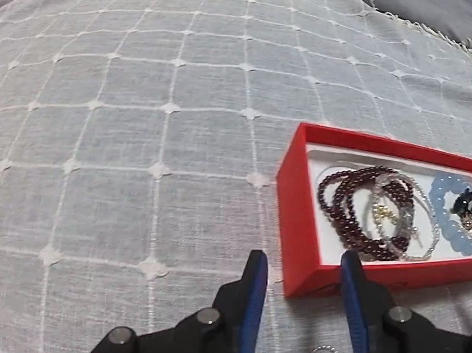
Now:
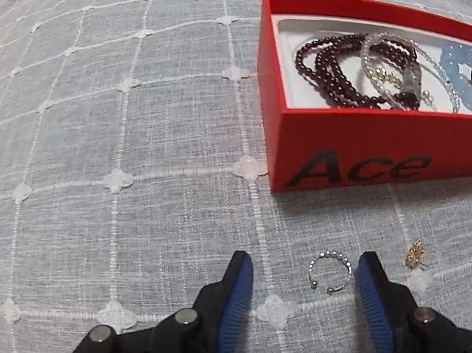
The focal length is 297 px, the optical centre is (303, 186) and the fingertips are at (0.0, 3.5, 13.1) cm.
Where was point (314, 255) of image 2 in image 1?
[314, 347]
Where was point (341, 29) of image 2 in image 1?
[355, 160]
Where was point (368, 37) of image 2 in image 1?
[378, 178]
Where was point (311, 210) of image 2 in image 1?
[314, 314]
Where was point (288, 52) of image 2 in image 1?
[313, 183]
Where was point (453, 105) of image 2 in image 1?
[434, 237]
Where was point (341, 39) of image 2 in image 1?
[356, 174]
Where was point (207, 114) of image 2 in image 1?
[233, 219]
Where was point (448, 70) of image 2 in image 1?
[435, 205]
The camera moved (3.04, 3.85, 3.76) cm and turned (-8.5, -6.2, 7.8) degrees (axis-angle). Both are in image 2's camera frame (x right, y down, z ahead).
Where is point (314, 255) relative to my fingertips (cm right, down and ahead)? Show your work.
Match in image 1: (314, 347)
Lens distortion: large, but it mostly cancels out here
Without the rotation = (314, 347) rotated by (8.5, 6.2, -7.8) degrees = (362, 291)
Shift in x = 362 - 314 = 48 px
Pixels from centre = 362 - 303 = 59 px
Depth = (focal length * move right - pixels from centre * move ahead) / shift = (297 * 3.04 - 59 * 3.76) / 48 = (902.88 - 221.84) / 48 = 681.04 / 48 = 14.2 cm
Right of the camera = (x - centre x) * depth / focal length = (314 - 303) * 14.2 / 297 = 0.5 cm
Down from the camera = (y - centre y) * depth / focal length = (255 - 186) * 14.2 / 297 = 3.3 cm
From the fingertips = (right, down, depth) - fingertips = (0.5, 3.3, 14.2) - (0.0, 3.5, 13.1) = (0.5, -0.2, 1.1) cm
Between the fingers? maybe
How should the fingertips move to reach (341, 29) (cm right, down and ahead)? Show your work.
Match in image 1: (355, 160)
Lens distortion: too large to triangulate
Depth by eye ≈ 14.9 cm
Right of the camera ≈ 2.1 cm
Down from the camera ≈ -8.8 cm
From the fingertips = (right, down, depth) - fingertips = (2.1, -8.8, 14.9) - (0.0, 3.5, 13.1) = (2.1, -12.3, 1.8) cm
Between the fingers? no
